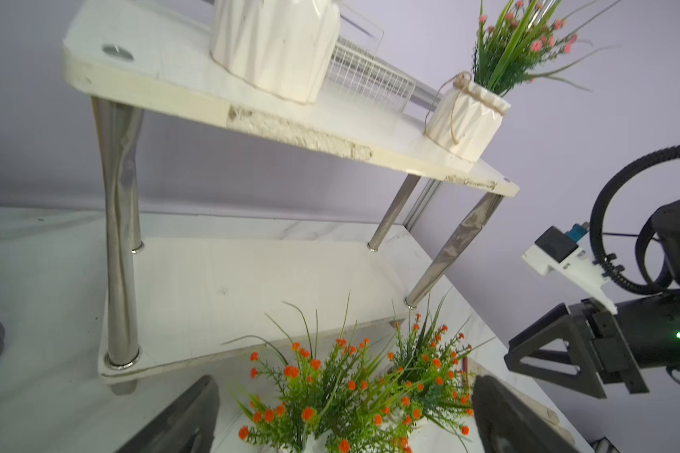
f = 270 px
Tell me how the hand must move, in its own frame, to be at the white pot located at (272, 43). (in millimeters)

left by 54 millimeters, up by 115 millimeters, forward by 162 millimeters

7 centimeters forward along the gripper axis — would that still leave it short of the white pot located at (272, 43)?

yes

